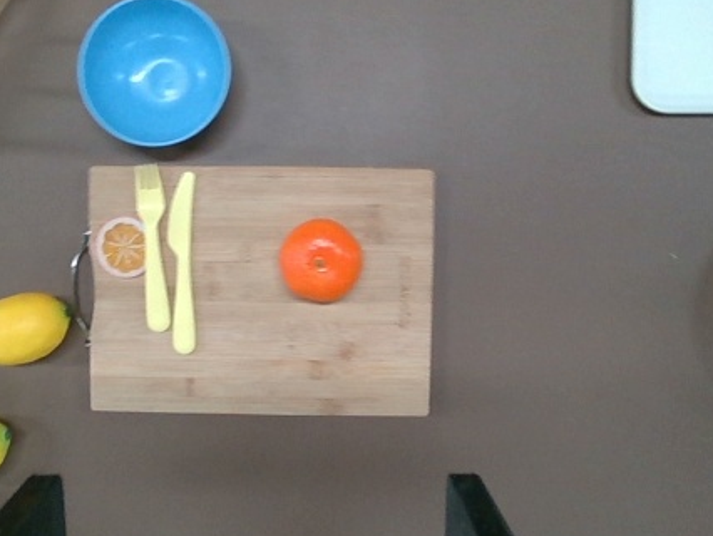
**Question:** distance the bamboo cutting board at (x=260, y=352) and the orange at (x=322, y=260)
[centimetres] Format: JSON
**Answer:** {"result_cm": 12.1}

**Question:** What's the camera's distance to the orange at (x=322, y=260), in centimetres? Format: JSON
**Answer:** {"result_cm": 56.5}

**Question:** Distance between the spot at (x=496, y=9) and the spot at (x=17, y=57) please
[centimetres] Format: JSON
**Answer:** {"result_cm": 46.6}

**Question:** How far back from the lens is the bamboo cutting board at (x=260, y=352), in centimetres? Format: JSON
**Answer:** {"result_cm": 62.1}

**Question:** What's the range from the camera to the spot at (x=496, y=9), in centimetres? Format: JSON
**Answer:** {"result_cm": 62.7}

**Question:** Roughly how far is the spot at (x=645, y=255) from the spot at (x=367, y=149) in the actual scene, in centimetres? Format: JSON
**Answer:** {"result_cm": 29.0}

